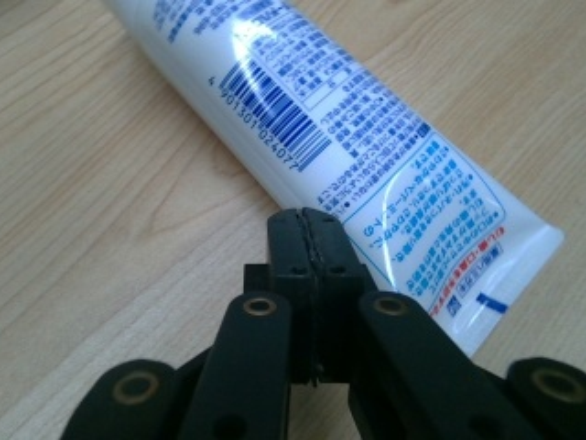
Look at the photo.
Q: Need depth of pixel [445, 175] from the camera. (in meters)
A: around 0.114 meters
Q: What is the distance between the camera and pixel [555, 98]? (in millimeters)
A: around 151 millimeters
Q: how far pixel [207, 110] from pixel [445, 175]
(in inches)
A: around 2.8 inches
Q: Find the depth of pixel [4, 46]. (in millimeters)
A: around 132 millimeters
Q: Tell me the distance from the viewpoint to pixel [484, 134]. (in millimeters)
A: around 142 millimeters
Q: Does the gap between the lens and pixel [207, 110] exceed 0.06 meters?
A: yes
